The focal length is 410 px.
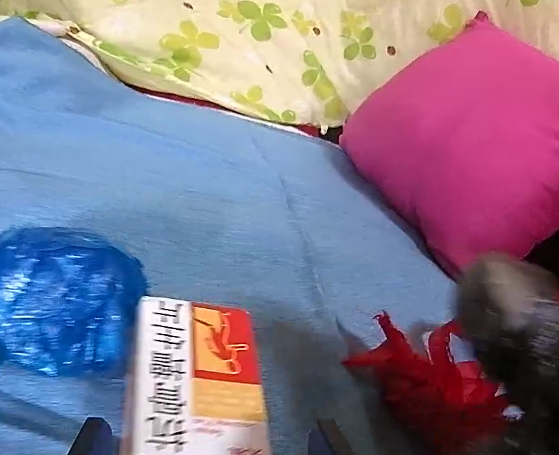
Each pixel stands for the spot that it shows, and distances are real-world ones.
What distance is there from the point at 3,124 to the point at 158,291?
0.267m

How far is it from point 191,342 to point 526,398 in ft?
0.416

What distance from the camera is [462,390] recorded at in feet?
0.671

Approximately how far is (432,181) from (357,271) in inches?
7.46

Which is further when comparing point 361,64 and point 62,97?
point 361,64

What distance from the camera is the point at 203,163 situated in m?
0.397

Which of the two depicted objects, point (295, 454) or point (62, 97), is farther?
point (62, 97)

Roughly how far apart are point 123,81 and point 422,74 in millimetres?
433

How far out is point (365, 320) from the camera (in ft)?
0.929

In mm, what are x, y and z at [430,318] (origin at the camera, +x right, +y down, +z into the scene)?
(130, 70, 329)

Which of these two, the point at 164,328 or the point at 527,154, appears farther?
the point at 527,154

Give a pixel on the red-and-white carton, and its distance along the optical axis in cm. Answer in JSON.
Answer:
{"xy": [199, 418], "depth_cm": 11.8}

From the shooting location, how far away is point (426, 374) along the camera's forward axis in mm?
207

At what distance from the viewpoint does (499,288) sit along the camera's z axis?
0.429ft

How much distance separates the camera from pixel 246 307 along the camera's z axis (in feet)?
0.803

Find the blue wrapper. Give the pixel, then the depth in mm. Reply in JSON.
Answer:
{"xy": [34, 307], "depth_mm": 129}

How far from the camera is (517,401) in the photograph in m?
0.126

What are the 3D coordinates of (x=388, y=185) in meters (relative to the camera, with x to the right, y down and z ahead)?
(0.141, -0.058, 0.521)

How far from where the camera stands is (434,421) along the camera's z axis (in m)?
0.196
